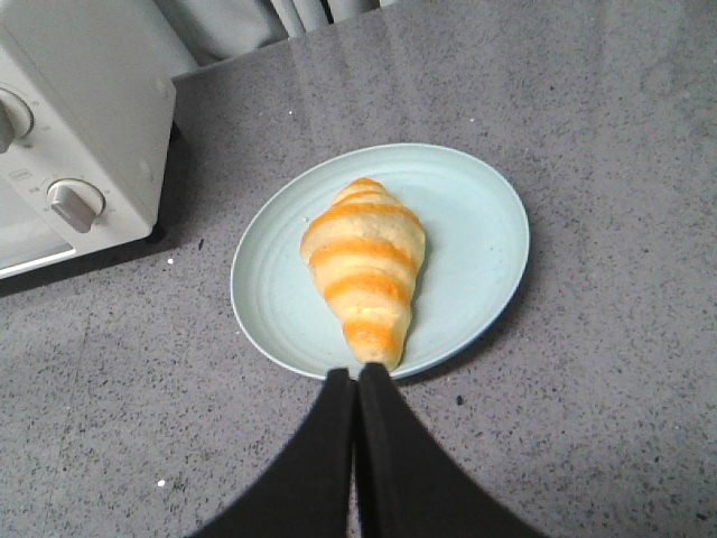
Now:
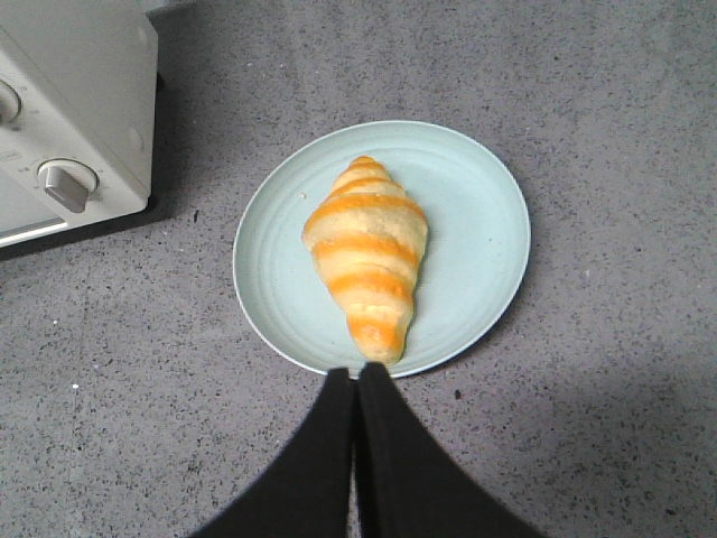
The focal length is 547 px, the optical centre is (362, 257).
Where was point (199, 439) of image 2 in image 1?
[188, 456]
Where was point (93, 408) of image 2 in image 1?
[83, 428]
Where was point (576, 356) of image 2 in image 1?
[585, 357]
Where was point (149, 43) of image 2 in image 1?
[167, 93]
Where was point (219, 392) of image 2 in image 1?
[210, 408]
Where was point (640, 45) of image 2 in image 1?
[634, 71]
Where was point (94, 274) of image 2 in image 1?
[98, 301]
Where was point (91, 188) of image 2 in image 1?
[97, 210]
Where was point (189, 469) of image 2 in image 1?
[175, 486]
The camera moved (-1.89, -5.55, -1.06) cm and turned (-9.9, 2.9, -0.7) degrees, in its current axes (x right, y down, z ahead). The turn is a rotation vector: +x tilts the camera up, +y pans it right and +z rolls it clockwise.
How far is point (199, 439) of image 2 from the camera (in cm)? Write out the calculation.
Same point in image 1: (188, 456)
Lens distortion: small
Without the rotation = (188, 456) rotated by (9.9, -2.9, 0.7) degrees = (164, 355)
Parallax in y = 355 − 439 = -84 px
Pixels from centre = 355 − 257 = 98 px
Depth = (focal length × move down − pixels from centre × move ahead) ÷ parallax = (547 × (-5.55) − 98 × (-1.06)) ÷ (-84) = (-3035.85 − (-103.88)) ÷ (-84) = -2931.97 ÷ (-84) = 34.9 cm
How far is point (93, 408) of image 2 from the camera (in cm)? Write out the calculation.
Same point in image 1: (83, 428)
Lens distortion: small
Without the rotation = (83, 428) rotated by (9.9, -2.9, 0.7) degrees = (57, 328)
Parallax in y = 328 − 408 = -80 px
Pixels from centre = 328 − 257 = 71 px
Depth = (focal length × move down − pixels from centre × move ahead) ÷ parallax = (547 × (-5.55) − 71 × (-1.06)) ÷ (-80) = (-3035.85 − (-75.26)) ÷ (-80) = -2960.59 ÷ (-80) = 37.0 cm
